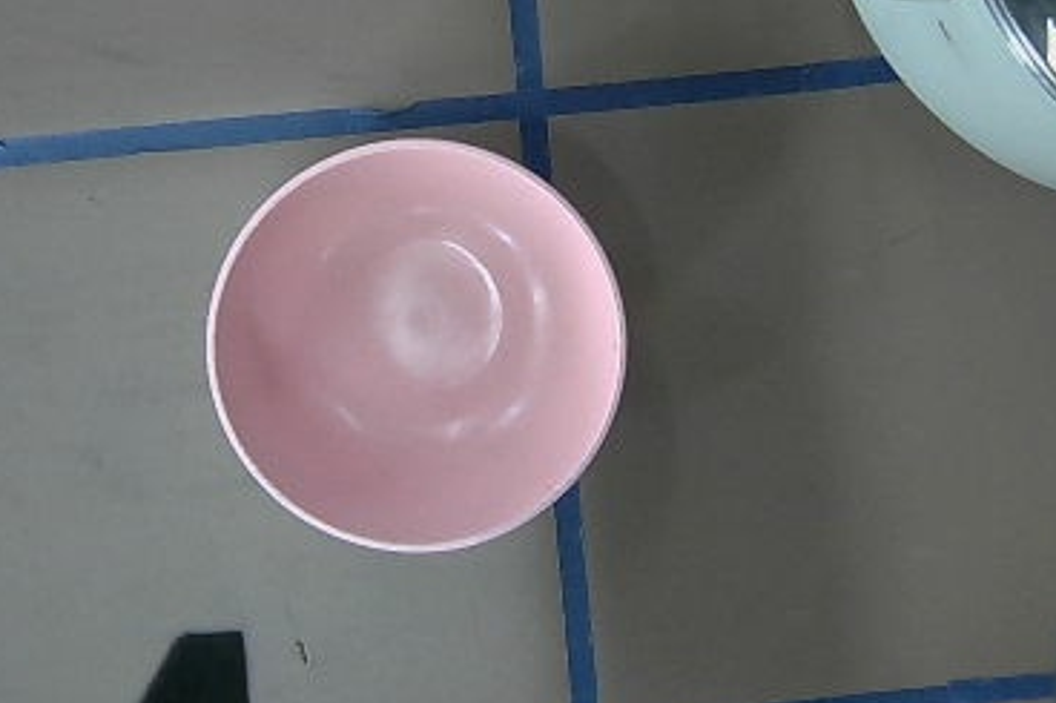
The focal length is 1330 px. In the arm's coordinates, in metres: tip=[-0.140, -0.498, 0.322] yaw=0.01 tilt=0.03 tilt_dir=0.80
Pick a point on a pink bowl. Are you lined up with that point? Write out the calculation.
Pink bowl: at (417, 342)
Going straight down, the gripper lands at: (561, 283)
Gap right in the picture ≈ -0.050 m
Gap up in the picture ≈ -0.025 m
Picture right, in the arm's axes = (cos(yaw), sin(yaw)) = (cos(0.01), sin(0.01)) = (1.000, 0.010)
Picture up, in the arm's axes = (-sin(yaw), cos(yaw)) = (-0.010, 1.000)
Move = gap right × picture right + gap up × picture up = -0.050 × (1.000, 0.010) + (-0.025) × (-0.010, 1.000) = (-0.050, -0.026) m
Target = tip + move = (-0.140, -0.498) + (-0.050, -0.026) = (-0.190, -0.524) m
Length of the move = √((-0.050)² + (-0.026)²) = 0.056 m
Lined up (within 0.02 m)? 0.056 ≥ 0.02, so no
